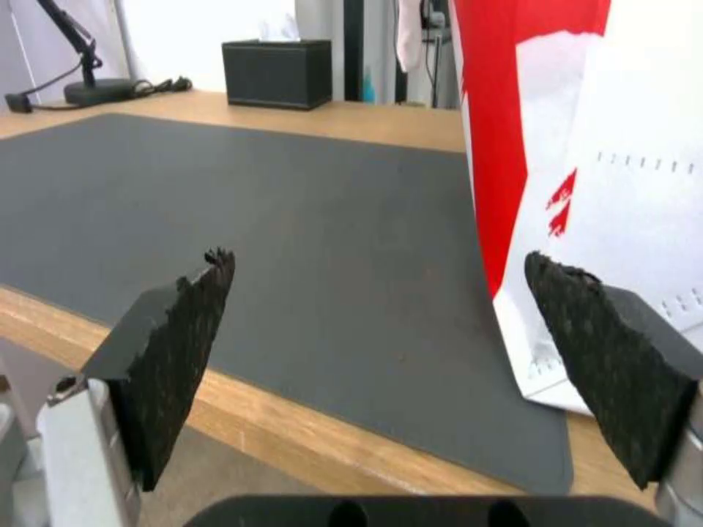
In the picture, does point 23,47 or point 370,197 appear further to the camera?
point 23,47

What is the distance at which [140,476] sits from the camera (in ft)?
0.265

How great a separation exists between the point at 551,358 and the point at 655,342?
0.388ft

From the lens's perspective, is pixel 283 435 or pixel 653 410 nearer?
pixel 653 410

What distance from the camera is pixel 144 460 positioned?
0.080 metres

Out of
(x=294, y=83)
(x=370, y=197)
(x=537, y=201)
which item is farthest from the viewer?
(x=294, y=83)

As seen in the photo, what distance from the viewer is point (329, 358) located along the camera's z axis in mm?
226

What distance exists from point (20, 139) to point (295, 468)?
695mm

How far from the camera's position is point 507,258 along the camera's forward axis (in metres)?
0.199

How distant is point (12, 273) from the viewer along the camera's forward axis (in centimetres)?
30.3

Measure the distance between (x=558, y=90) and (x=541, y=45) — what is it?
0.057 ft

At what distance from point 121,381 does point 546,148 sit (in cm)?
18.4

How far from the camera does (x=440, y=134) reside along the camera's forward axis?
597 mm

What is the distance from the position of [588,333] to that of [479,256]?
0.706 feet

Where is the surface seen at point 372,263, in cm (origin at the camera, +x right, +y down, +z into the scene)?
(1.7, 0.0, 30.4)

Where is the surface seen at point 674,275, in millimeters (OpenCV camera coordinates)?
(147, 4, 160)

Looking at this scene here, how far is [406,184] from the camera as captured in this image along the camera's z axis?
16.88 inches

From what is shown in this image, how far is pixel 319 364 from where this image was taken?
22.3 cm

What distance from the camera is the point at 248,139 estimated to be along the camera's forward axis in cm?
57.8

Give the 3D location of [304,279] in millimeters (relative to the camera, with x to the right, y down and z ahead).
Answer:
(-39, 9, 288)

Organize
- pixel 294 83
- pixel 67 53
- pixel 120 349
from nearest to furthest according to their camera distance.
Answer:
pixel 120 349 → pixel 294 83 → pixel 67 53

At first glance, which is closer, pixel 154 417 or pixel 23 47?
pixel 154 417

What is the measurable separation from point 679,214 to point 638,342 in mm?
108
